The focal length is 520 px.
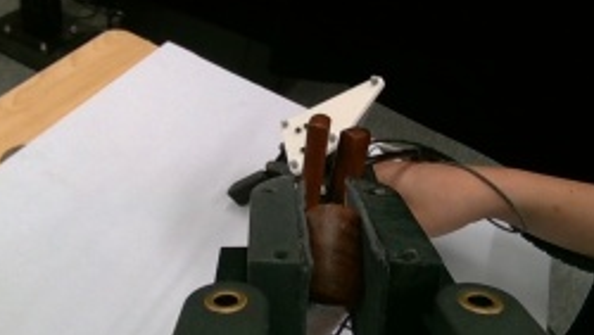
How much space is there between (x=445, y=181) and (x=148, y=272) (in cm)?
24.9

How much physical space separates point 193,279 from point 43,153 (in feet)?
0.616

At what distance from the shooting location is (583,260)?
42.4cm

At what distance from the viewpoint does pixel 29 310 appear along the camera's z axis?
360 millimetres

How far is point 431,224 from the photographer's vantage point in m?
0.418

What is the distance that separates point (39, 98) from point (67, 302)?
266mm

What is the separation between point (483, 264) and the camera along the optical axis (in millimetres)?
518

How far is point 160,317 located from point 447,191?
0.245 m

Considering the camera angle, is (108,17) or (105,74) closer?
(105,74)

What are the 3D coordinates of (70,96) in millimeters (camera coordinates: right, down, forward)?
(-248, -78, 557)

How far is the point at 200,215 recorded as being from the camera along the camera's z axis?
0.465 metres

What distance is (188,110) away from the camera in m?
0.559

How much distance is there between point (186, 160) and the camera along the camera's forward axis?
1.662 ft

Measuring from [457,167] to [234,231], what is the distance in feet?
0.653

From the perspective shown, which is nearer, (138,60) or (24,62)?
(138,60)

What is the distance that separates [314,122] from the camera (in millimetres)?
259

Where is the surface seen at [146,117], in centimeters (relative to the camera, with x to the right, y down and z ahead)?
(-15.7, -5.2, 53.4)

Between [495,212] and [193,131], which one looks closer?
[495,212]

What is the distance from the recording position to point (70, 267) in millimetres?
393

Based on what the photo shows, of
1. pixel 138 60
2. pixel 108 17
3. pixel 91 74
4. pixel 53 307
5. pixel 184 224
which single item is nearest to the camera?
pixel 53 307

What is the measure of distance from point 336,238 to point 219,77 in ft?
1.777

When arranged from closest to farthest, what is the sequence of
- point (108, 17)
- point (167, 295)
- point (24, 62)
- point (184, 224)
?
point (167, 295) → point (184, 224) → point (24, 62) → point (108, 17)

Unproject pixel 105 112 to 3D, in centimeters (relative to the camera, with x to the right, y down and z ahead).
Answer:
(-19.6, -5.6, 52.3)
